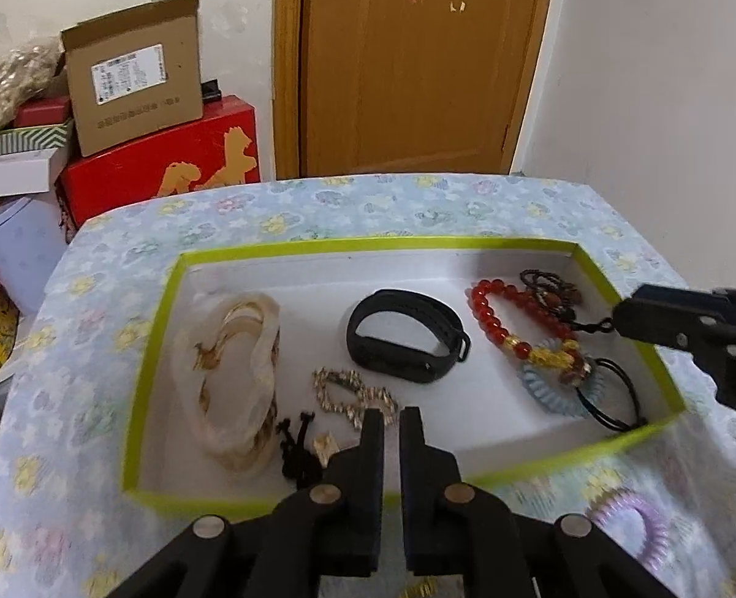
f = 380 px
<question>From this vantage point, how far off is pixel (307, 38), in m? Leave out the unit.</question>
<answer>0.693</answer>
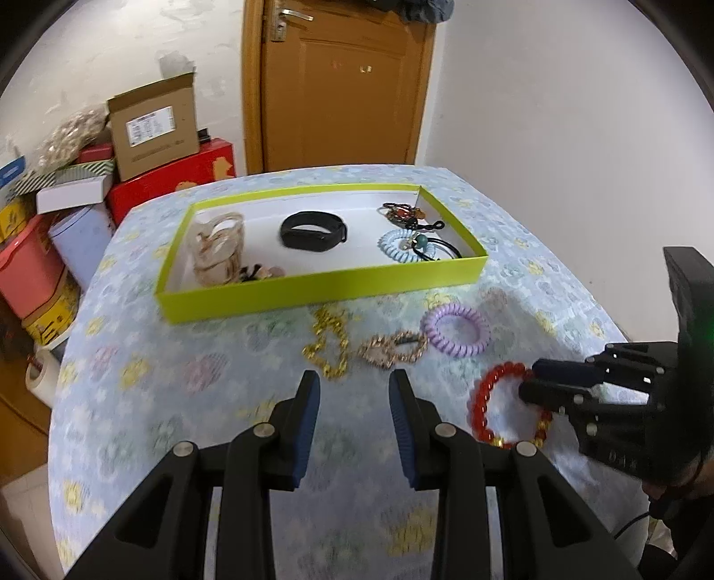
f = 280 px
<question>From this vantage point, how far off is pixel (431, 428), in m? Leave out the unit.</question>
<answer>0.079</answer>
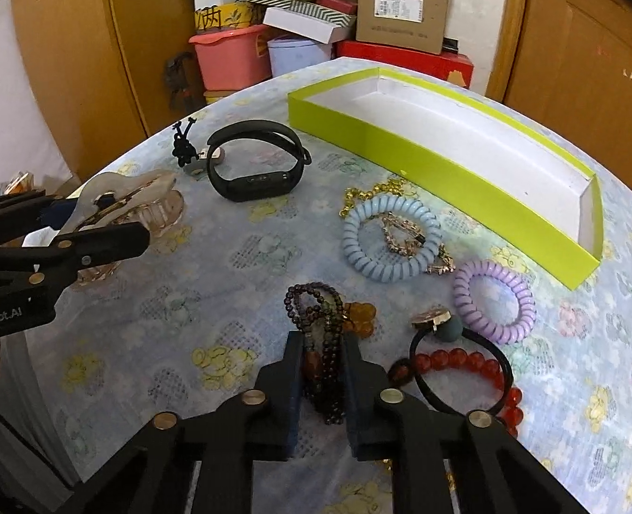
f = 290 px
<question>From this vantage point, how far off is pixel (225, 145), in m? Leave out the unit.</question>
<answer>0.233</answer>
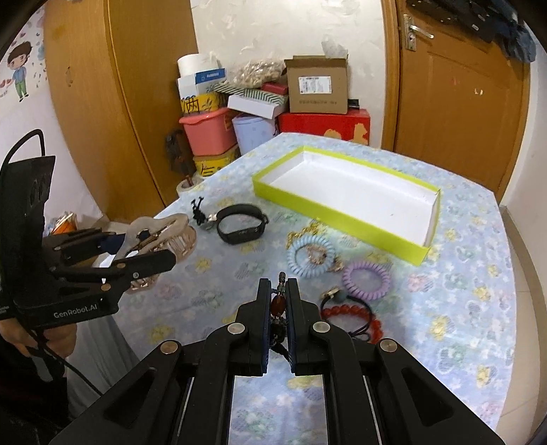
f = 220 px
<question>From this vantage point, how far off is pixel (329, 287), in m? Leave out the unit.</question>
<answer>0.217</answer>
